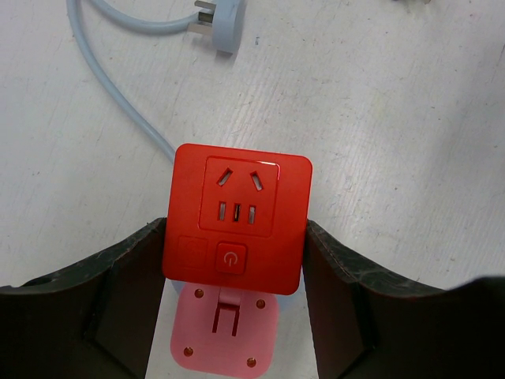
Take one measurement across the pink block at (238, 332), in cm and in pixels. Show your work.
Real span ≈ 6.4 cm
Edges: (174, 324), (275, 338)
Span in the image = √((275 - 174)² + (338 - 324)²) = 102 px
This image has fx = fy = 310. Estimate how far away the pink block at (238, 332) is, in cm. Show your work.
Depth = focal length · real span / span in the image = 310 · 6.4 / 102 = 19.5 cm
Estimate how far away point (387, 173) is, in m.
0.243
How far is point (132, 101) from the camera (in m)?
0.242
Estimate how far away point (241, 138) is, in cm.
24.2
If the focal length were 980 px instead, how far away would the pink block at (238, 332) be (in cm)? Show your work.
Depth = focal length · real span / span in the image = 980 · 6.4 / 102 = 61.5 cm
